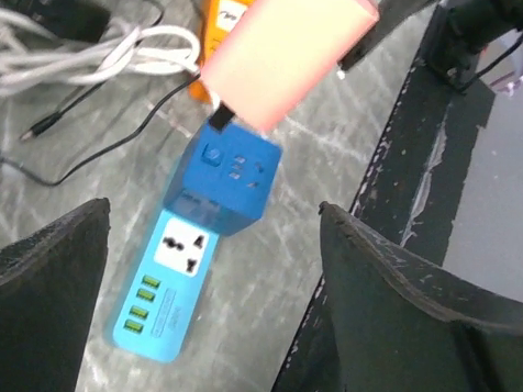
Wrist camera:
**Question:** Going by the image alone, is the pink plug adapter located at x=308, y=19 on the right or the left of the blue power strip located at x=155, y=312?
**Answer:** right

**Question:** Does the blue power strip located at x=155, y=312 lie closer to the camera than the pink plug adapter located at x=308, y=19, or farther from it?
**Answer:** farther

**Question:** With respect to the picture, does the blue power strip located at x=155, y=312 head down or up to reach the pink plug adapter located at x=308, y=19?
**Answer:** up

